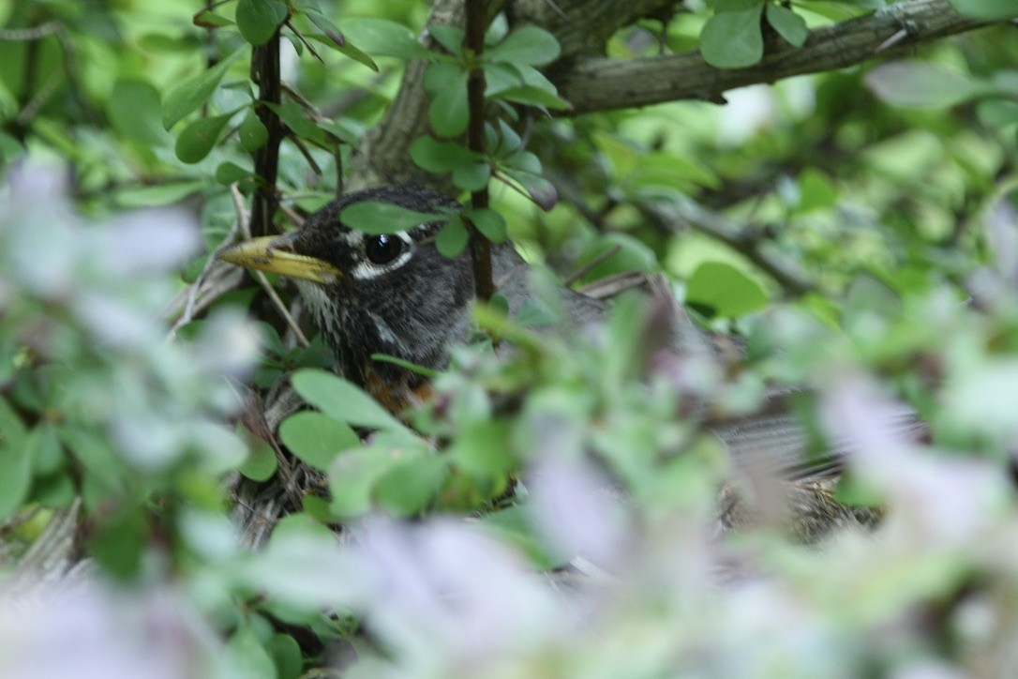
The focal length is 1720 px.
1. Of the two, the bird's body near (x=439, y=319) and the brown twig near (x=275, y=134), which one is farther back? Reply in plain English.
Checking the bird's body near (x=439, y=319) against the brown twig near (x=275, y=134), the farther from the camera turns out to be the bird's body.
2. Say how far the bird's body near (x=439, y=319) is from the brown twig near (x=275, y=134). Reply in plain English.
distance from the bird's body near (x=439, y=319) to the brown twig near (x=275, y=134) is roughly 8.1 cm
3. what depth is the thin twig near (x=259, y=275) at
Reply in plain English.
The distance between the camera and the thin twig near (x=259, y=275) comes out to 29.5 cm.
